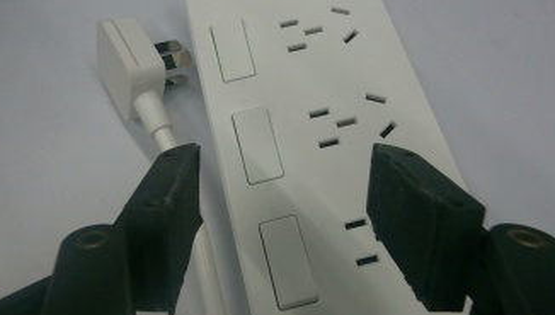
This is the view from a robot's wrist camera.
Operator: Give me the depth of point (67, 22). Give it in m.
Robot: 0.185 m
Operator: Give me the depth of point (160, 50). Give it in m.
Robot: 0.168 m
Operator: Give me the depth of point (174, 142). Give it in m.
Robot: 0.145 m
Operator: Give me the depth of point (247, 79). Give it in m.
Robot: 0.149 m
Operator: Give me the depth of point (169, 240). Give it in m.
Robot: 0.070 m
Operator: Give me the depth of point (273, 206). Give it in m.
Robot: 0.133 m
Operator: What's the camera's distance to point (109, 157)? Give it in m.
Robot: 0.163 m
